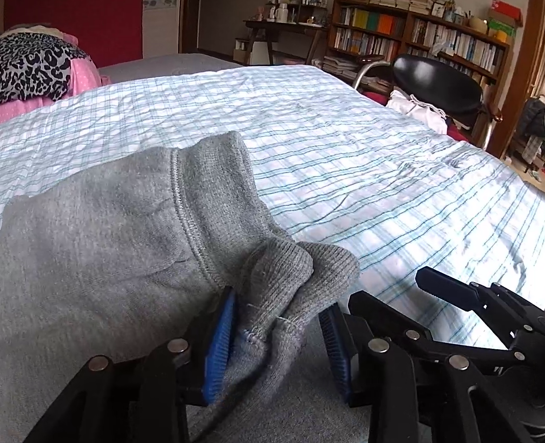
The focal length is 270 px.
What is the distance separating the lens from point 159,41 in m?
2.858

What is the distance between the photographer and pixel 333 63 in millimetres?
2245

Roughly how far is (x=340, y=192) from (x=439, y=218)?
124 millimetres

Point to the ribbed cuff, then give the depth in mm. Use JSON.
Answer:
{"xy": [295, 273], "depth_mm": 110}

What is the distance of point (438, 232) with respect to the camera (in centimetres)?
25.1

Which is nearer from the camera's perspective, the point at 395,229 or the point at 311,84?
the point at 395,229

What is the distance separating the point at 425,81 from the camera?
0.926 metres

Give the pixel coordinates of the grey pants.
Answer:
[95,267]

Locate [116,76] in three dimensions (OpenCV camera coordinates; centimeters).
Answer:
(-113.0, -104.4, 153.7)

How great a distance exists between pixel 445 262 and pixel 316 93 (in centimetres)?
54.5

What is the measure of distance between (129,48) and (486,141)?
3538mm

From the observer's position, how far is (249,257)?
5.26 inches

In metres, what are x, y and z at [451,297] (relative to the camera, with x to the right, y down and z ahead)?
(0.132, 0.056, 0.164)

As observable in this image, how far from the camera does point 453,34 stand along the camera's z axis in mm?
1296

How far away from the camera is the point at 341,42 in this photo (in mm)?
2144

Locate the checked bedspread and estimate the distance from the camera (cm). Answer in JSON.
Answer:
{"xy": [370, 161], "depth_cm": 38.2}

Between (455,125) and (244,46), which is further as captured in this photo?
(244,46)

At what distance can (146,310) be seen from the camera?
0.120m

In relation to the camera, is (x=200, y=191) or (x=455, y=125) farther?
(x=455, y=125)

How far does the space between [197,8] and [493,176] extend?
19.100 ft
